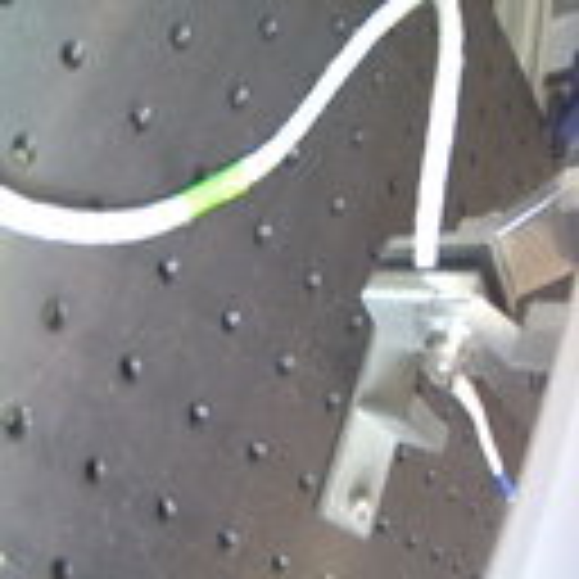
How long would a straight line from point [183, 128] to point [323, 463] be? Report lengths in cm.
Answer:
10.1 centimeters.
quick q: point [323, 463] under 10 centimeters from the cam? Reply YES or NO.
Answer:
NO.
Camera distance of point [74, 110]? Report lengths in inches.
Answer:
4.7 inches.
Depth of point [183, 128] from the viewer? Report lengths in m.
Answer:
0.139 meters.
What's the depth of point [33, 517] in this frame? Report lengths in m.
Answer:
0.112 meters.
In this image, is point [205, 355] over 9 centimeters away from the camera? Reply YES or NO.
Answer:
YES.
